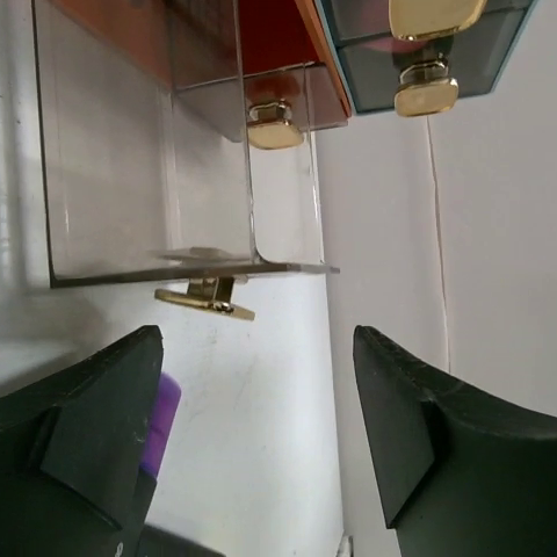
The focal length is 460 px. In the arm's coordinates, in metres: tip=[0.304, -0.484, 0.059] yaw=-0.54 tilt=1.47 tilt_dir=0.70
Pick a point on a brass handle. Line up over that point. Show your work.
Brass handle: pixel (416, 20)
Where the gripper would land: (129, 343)
Error right in the picture ≈ -0.028 m (measured parallel to the ground, though from here the point appears right of the landing spot)
Error up in the picture ≈ 0.086 m
Picture right, in the arm's axes = (cos(yaw), sin(yaw)) = (cos(-0.54), sin(-0.54)) = (0.858, -0.514)
Picture up, in the arm's axes = (-sin(yaw), cos(yaw)) = (0.514, 0.858)
Move = error right * picture right + error up * picture up = -0.028 * (0.858, -0.514) + 0.086 * (0.514, 0.858) = (0.020, 0.088) m
New position = tip + move = (0.304, -0.484) + (0.020, 0.088) = (0.324, -0.396) m
Length of the move = sqrt(0.020^2 + 0.088^2) = 0.090 m
Lined up to begin with (within 0.02 m)? 0.090 >= 0.02, so no
